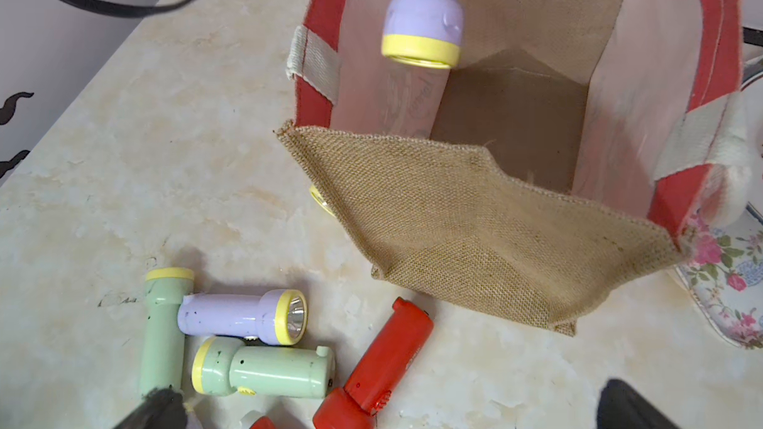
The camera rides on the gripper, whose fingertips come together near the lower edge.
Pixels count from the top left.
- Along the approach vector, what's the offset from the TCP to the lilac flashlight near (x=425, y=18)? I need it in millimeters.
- 189 mm
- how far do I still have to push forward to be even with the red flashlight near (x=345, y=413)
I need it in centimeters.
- 15.9 cm
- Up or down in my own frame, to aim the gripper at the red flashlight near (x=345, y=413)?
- down
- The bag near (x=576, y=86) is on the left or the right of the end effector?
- right
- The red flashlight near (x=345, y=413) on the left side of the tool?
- yes
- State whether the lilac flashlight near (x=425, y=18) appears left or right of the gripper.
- right
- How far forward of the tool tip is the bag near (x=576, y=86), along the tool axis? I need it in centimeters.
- 38.2 cm
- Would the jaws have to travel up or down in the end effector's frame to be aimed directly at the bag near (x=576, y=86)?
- down
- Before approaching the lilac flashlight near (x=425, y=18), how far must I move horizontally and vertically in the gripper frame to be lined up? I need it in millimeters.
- 18 mm to the right, 53 mm up
